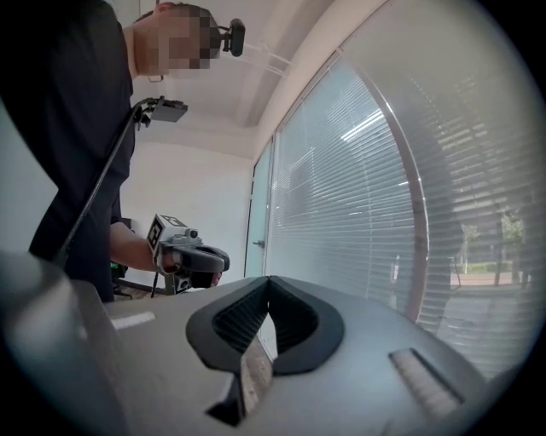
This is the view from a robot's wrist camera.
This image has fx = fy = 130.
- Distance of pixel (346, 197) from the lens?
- 497 mm
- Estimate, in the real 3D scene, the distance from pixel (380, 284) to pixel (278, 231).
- 778 mm
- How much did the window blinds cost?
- The photo does not reveal their price.
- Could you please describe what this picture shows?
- The wide-angle view shows black gripper fingers in the foreground, a person in dark clothing with a blurred face holding a device on the left, and large windows with blinds on the right.
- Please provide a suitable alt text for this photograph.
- A person in dark clothing holds a handheld device in a room with window blinds, seen from behind a black gripper.
